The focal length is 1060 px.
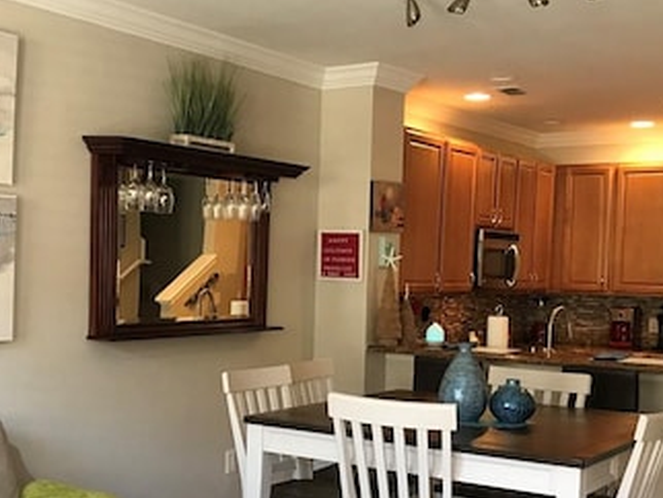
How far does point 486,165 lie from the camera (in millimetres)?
7318

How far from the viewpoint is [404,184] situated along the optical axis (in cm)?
633

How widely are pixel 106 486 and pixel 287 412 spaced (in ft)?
3.28

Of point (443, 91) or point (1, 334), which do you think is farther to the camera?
point (443, 91)

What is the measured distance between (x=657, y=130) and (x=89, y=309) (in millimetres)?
4947

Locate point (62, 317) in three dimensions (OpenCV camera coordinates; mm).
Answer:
(-1104, 281, 4289)

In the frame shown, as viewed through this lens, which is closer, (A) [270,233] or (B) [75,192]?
(B) [75,192]

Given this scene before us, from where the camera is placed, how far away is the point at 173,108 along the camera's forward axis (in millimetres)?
4853

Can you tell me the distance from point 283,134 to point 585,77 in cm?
167

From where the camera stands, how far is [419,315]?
7221 mm

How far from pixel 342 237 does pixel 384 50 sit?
103 cm

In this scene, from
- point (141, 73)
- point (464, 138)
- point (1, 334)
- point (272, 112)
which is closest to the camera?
point (1, 334)

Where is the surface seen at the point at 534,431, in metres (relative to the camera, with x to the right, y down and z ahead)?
(0.73, 0.66, 3.87)

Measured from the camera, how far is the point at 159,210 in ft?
15.2

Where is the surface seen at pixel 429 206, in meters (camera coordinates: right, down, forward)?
(0.60, -0.25, 6.67)

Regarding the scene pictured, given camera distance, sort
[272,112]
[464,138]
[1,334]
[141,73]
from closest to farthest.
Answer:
1. [1,334]
2. [141,73]
3. [272,112]
4. [464,138]

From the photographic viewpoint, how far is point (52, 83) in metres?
4.24

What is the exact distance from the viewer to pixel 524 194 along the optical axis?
778cm

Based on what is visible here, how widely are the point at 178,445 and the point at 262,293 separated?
904 mm

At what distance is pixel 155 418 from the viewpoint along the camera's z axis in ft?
15.8

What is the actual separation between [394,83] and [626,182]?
278cm

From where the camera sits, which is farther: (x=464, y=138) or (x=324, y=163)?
(x=464, y=138)

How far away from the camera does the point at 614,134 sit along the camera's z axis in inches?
319
